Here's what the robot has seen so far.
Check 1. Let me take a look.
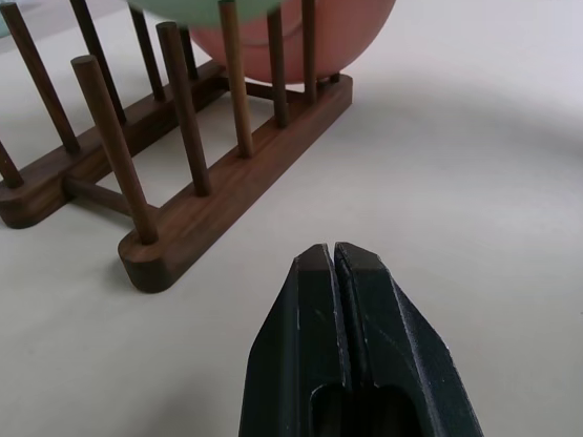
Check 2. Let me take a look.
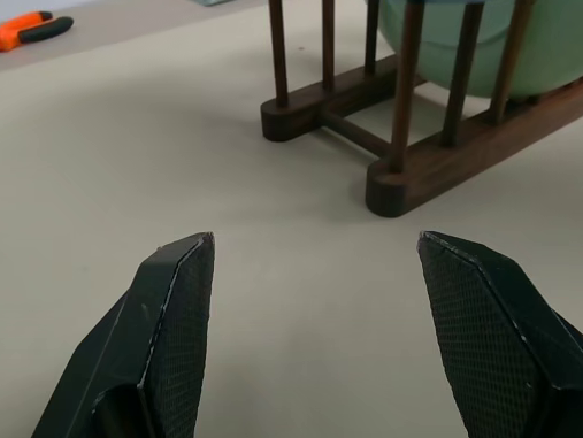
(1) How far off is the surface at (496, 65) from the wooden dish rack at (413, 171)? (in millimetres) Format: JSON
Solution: {"value_mm": 77}
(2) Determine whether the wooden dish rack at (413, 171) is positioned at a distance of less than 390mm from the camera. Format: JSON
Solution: {"value": true}
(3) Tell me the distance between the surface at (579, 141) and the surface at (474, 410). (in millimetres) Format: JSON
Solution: {"value_mm": 243}
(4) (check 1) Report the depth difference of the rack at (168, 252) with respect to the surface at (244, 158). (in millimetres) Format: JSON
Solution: {"value_mm": -49}
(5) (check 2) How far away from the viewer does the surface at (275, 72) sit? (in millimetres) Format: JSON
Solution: {"value_mm": 267}
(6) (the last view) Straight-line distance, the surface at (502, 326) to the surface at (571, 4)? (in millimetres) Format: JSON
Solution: {"value_mm": 201}
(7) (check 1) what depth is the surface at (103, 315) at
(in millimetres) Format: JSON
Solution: {"value_mm": 172}
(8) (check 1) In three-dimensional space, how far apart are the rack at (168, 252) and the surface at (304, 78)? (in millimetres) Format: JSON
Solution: {"value_mm": 154}
